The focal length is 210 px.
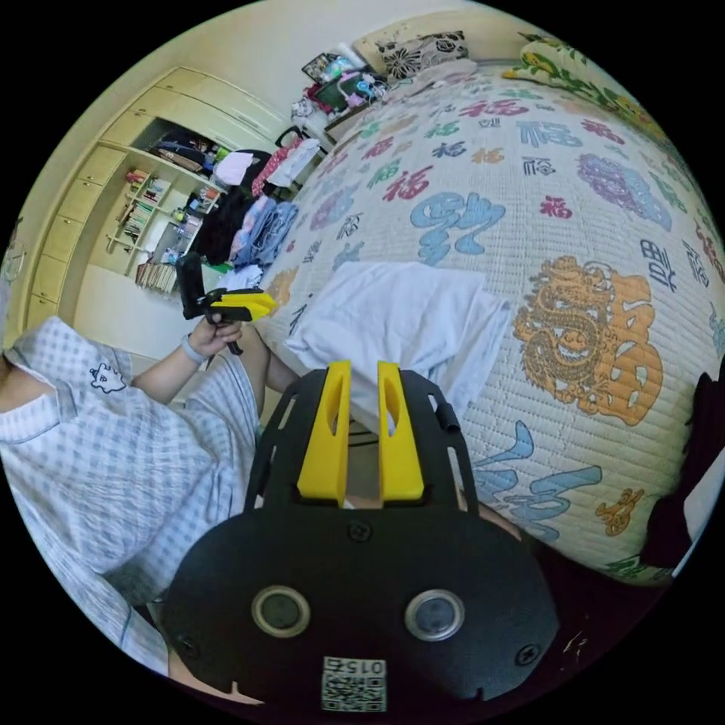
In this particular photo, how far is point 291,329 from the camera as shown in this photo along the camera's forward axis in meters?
0.410

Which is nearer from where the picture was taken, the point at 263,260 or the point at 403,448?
the point at 403,448

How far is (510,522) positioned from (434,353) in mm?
197

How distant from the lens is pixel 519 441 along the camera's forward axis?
0.143 meters

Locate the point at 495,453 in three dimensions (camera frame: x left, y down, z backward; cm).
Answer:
(-11.7, 7.4, -15.3)

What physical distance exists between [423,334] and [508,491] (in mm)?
178

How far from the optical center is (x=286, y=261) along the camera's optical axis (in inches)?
20.93

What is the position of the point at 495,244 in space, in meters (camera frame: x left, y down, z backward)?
(-0.154, -0.143, -0.189)

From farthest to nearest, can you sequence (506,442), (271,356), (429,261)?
(271,356) > (429,261) > (506,442)

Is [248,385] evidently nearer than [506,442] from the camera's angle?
No

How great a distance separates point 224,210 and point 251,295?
49.1cm

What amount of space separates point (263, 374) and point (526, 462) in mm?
588

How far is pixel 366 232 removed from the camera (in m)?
0.334

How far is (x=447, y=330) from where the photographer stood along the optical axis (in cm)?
20.4

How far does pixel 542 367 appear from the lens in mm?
144

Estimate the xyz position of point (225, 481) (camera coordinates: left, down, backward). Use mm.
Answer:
(181, 149, -221)

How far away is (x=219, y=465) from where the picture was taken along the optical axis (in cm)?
22.5

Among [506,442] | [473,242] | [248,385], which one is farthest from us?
[248,385]

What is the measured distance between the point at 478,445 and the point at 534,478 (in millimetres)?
60

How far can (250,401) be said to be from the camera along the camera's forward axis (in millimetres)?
444

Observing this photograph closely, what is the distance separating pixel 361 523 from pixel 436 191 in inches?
15.80

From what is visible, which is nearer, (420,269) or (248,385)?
(420,269)

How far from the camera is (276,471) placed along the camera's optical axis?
62mm
